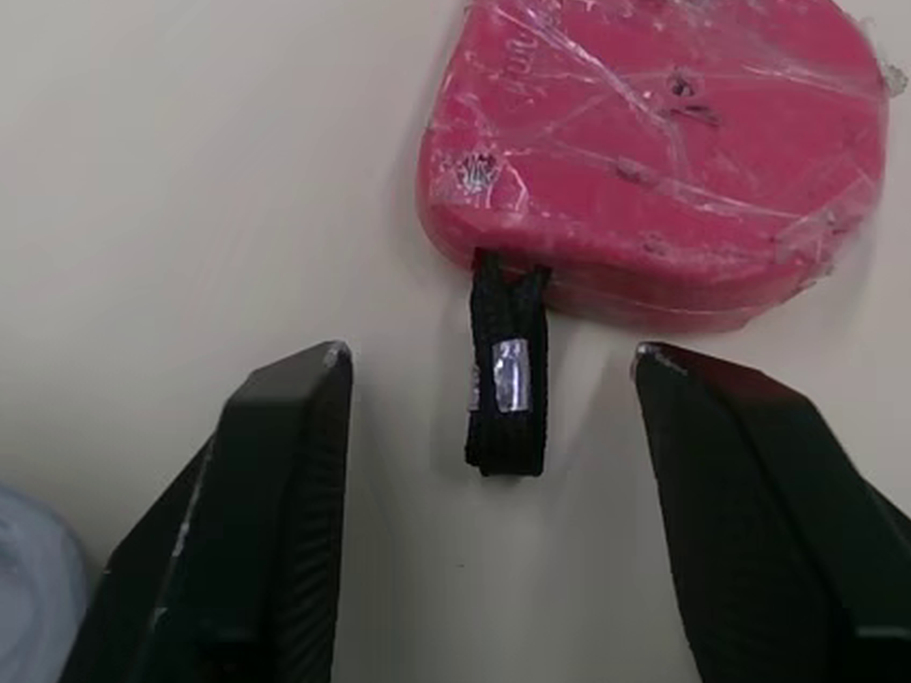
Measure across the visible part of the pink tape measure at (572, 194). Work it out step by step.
Real span ≈ 5.1 cm
Endpoints: (420, 157), (833, 259)
Span in pixels = √((833 − 420)² + (259 − 157)²) = 425 px
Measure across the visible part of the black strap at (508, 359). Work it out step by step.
Real span ≈ 2.3 cm
Endpoints: (505, 474), (511, 283)
Span in pixels = √((511 − 505)² + (474 − 283)²) = 191 px
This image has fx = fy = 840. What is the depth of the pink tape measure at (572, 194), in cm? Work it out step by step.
Depth = focal length × real span / span in pixels = 840 × 5.1 / 425 = 10.1 cm
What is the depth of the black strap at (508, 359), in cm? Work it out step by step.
Depth = focal length × real span / span in pixels = 840 × 2.3 / 191 = 10.1 cm
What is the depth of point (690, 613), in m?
0.094
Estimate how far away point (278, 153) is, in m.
0.117
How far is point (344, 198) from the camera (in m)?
0.114
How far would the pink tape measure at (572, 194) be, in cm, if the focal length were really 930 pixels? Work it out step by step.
Depth = focal length × real span / span in pixels = 930 × 5.1 / 425 = 11.2 cm
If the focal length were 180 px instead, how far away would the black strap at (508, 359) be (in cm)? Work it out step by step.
Depth = focal length × real span / span in pixels = 180 × 2.3 / 191 = 2.2 cm
